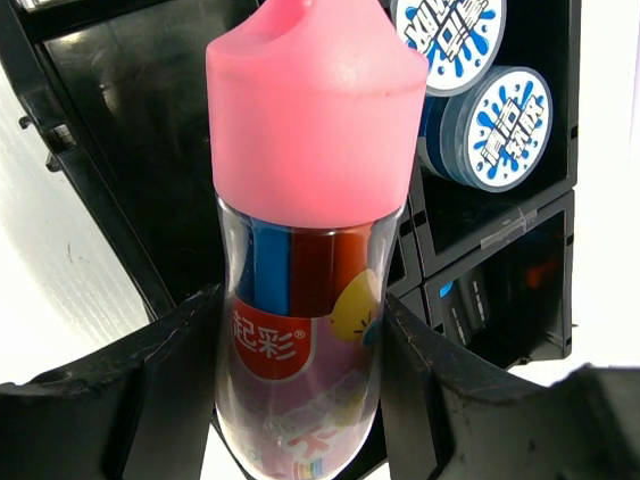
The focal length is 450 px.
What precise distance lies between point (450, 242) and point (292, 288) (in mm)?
151

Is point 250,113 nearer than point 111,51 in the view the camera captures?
Yes

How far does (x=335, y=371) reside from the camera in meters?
0.11

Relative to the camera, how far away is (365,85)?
0.08 meters

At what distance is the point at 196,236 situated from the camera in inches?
9.47

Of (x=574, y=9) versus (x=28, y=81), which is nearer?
(x=28, y=81)

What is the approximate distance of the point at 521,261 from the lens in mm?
320

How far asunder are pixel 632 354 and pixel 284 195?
0.58 meters

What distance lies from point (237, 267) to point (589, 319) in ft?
1.64

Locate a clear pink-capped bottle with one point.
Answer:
[315, 120]

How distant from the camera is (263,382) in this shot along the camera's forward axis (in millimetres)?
113

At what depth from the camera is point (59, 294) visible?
21.9 cm

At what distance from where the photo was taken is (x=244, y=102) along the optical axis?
86 mm

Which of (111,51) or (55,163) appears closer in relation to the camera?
(55,163)

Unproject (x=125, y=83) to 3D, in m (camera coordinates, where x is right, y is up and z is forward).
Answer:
(-0.088, 0.071, 0.202)

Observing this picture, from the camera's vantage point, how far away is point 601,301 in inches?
19.20

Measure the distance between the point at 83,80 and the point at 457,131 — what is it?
0.569 ft

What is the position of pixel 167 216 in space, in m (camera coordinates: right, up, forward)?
(-0.079, 0.012, 0.230)
